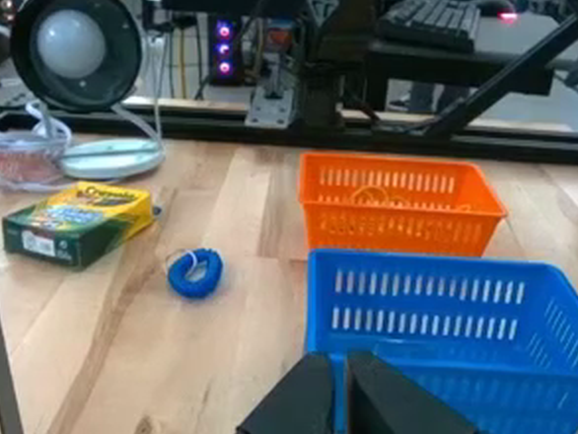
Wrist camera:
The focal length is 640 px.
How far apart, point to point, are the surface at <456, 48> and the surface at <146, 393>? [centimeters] 86.8 cm
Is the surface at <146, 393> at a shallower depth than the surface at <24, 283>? Yep
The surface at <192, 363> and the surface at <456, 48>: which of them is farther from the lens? The surface at <456, 48>
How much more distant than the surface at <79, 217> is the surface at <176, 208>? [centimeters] 9.3 cm
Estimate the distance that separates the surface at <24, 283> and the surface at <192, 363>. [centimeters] 15.2 cm
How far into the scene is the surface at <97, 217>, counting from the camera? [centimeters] 48.6 cm
